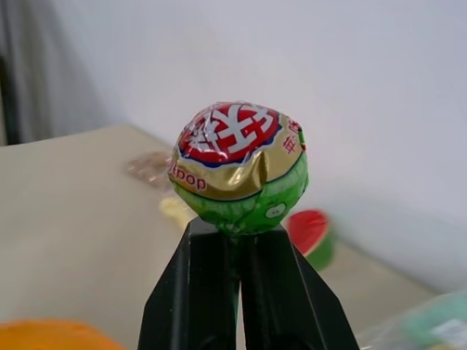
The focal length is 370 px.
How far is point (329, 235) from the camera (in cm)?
52.4
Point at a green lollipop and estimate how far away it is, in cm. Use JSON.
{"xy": [239, 168], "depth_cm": 6.7}
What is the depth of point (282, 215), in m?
0.074
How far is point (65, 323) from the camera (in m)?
0.201
